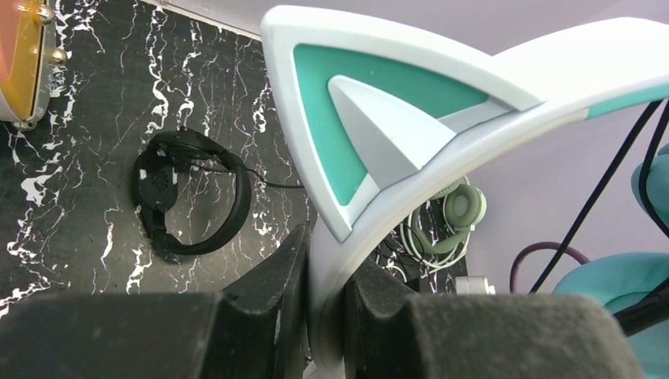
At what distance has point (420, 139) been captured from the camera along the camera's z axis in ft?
0.246

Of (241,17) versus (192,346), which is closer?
(192,346)

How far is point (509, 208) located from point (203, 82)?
712mm

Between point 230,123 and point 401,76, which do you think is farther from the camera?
point 230,123

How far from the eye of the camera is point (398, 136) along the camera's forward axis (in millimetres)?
75

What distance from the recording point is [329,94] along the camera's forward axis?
7.6 cm

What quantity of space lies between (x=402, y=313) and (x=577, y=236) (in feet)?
2.632

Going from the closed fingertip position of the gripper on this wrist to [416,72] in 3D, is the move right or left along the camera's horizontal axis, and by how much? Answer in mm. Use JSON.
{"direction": "right", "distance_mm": 21}

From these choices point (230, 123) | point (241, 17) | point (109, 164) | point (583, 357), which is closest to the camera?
point (583, 357)

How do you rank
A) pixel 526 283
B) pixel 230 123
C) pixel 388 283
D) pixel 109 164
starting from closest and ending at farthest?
1. pixel 388 283
2. pixel 109 164
3. pixel 230 123
4. pixel 526 283

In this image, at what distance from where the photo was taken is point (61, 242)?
0.437 m

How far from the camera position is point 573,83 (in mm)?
64

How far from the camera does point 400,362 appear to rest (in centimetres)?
3.8

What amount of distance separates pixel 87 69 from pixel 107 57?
3.6 centimetres

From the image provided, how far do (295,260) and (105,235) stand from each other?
0.468 m

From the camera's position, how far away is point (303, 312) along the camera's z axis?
102mm

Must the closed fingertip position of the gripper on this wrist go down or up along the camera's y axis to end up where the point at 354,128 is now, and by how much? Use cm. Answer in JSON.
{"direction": "up", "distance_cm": 3.2}

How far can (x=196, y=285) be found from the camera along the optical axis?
1.672 feet

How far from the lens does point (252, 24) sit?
0.669 m

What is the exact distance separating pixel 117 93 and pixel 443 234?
719 mm

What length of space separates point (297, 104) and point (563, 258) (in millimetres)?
790

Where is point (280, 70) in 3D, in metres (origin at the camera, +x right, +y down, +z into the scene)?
(-0.010, -0.026, 0.072)

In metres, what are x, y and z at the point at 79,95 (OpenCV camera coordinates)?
(-0.363, -0.142, 0.491)

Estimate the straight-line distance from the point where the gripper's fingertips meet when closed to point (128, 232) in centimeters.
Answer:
43.7

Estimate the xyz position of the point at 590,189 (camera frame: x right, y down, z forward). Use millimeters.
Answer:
(514, -6, 660)

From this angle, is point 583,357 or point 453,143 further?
point 453,143

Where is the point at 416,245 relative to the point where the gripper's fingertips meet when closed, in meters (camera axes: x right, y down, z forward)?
(0.198, 0.099, 0.612)
